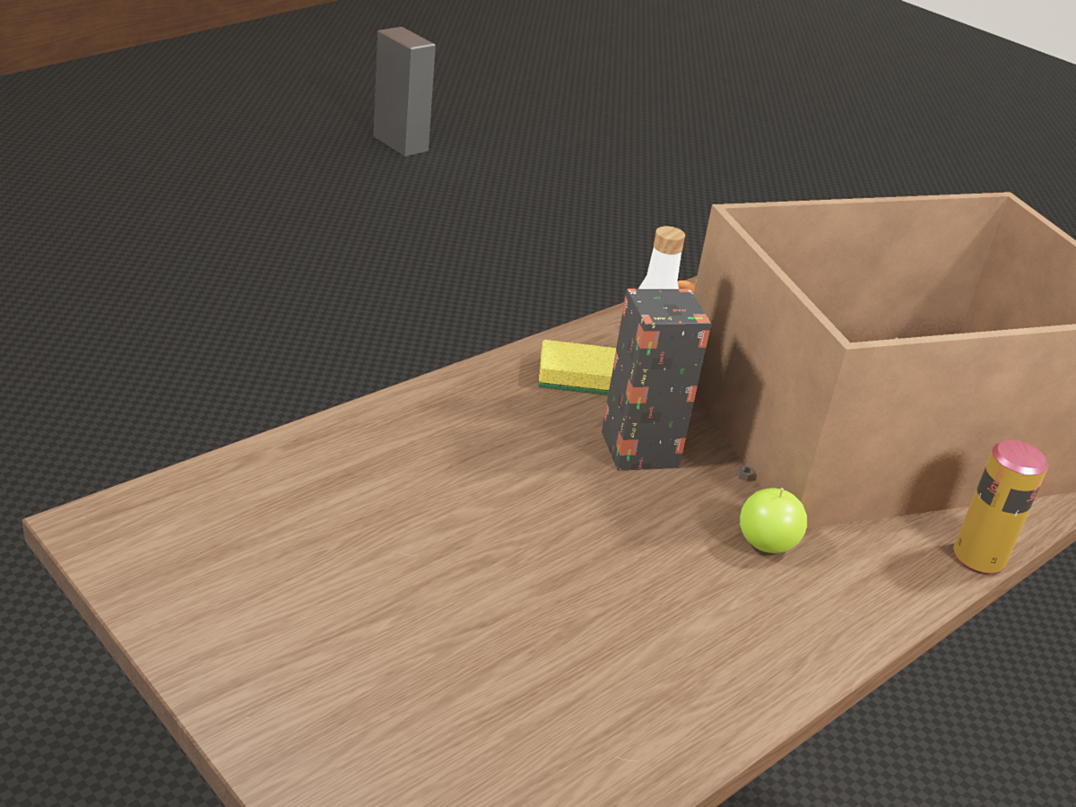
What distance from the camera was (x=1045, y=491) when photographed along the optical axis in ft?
4.53

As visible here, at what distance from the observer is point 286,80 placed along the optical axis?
4.48 meters

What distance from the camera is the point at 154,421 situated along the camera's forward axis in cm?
275.5

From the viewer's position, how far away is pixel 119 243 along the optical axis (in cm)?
338.4

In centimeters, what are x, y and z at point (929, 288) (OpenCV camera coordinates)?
(48.4, -14.3, 155.2)

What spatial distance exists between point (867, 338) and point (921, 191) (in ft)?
9.67

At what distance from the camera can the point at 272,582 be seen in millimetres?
1138

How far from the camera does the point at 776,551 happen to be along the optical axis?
123.3cm

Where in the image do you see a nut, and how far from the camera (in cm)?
(745,472), 134.3 cm

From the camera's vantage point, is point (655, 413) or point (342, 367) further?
point (342, 367)

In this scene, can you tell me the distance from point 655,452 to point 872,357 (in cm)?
26.1

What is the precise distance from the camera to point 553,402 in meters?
1.43

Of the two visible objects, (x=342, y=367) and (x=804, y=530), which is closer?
(x=804, y=530)

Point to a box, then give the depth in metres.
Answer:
(655, 377), 1.273 metres

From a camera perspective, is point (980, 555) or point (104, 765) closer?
point (980, 555)

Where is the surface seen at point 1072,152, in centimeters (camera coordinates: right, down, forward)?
(203.6, -95.4, 477.4)

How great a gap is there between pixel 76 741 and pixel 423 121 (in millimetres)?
2495

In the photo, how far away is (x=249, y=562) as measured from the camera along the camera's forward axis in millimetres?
1156

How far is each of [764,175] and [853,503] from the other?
3130 millimetres
